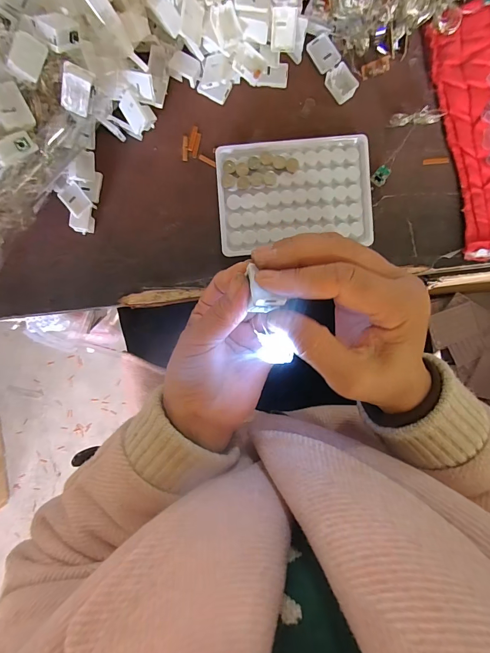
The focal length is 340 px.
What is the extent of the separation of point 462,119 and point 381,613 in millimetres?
358

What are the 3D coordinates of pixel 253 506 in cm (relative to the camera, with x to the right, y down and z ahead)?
(0.5, 11.6, 22.1)

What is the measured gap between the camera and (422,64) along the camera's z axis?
0.981 feet

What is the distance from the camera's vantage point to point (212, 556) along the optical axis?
190 millimetres

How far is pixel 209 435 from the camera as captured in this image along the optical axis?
0.799ft

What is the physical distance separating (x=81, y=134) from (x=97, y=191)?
45 mm

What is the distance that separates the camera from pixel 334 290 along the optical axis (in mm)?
177

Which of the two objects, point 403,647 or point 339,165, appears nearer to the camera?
point 403,647

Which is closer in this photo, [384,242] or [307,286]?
[307,286]

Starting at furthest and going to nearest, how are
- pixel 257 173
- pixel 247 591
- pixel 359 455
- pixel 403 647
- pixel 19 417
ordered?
pixel 19 417, pixel 257 173, pixel 359 455, pixel 247 591, pixel 403 647

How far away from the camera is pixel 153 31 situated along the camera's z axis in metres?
0.294

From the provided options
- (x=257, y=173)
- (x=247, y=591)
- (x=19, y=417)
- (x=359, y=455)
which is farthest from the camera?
(x=19, y=417)

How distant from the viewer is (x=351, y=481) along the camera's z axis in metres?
0.196

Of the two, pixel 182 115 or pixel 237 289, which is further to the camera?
pixel 182 115

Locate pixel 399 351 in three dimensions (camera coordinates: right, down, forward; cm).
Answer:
(8.6, 1.4, 19.0)

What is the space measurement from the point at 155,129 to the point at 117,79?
4.7 centimetres

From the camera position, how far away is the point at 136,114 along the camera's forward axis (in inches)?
11.09

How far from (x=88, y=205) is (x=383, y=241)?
0.259 meters

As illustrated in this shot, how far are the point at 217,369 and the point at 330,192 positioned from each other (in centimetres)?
18.5

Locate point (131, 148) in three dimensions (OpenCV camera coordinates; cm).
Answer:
(-10.2, -16.1, 31.1)

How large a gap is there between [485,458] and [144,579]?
230 mm

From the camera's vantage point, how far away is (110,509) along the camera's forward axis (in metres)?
0.253

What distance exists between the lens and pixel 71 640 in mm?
158
